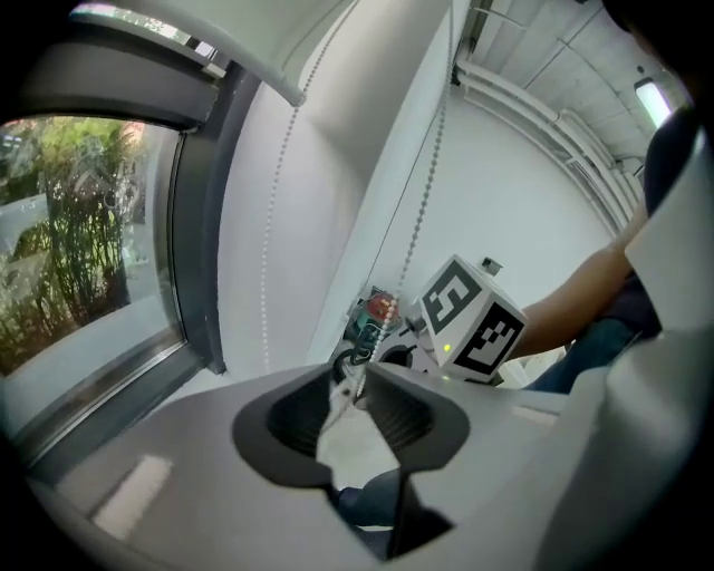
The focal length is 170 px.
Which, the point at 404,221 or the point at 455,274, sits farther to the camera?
the point at 404,221

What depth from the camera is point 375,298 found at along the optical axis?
1388mm

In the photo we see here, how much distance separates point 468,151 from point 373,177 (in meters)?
1.930

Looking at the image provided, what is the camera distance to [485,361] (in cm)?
9.9

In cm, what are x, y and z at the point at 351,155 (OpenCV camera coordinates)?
(0.0, -14.2, 16.3)

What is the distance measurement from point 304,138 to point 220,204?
0.576 ft

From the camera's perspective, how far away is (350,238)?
0.197 m

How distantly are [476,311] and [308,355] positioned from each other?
0.265 meters

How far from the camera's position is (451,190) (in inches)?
53.89

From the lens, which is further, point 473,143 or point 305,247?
point 473,143

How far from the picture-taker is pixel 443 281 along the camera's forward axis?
13.9cm

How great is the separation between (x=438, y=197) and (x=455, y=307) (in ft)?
5.665

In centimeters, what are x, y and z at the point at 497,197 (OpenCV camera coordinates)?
(145.5, -84.8, 127.2)

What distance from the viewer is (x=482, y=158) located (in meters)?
1.193

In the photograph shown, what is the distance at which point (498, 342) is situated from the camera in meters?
0.095

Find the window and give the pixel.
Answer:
[78,235]

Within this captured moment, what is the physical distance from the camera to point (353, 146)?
0.159 m

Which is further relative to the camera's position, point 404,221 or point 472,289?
point 404,221
